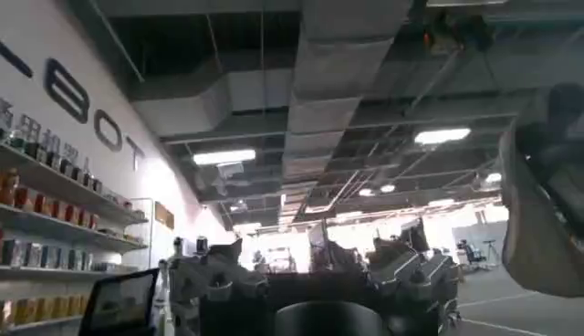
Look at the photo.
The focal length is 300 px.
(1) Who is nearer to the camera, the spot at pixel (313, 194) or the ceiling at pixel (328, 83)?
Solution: That's the ceiling at pixel (328, 83).
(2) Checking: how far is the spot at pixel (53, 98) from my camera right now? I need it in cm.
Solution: Somewhere near 31.1 cm.
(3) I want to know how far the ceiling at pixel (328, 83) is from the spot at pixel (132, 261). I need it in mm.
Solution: Straight line: 390 mm.
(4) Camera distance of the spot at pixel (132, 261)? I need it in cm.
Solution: 42.8 cm, roughly.
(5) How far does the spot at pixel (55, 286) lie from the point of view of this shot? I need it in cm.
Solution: Estimated at 26.6 cm.
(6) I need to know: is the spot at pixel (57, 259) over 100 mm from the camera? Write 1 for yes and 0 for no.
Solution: 1
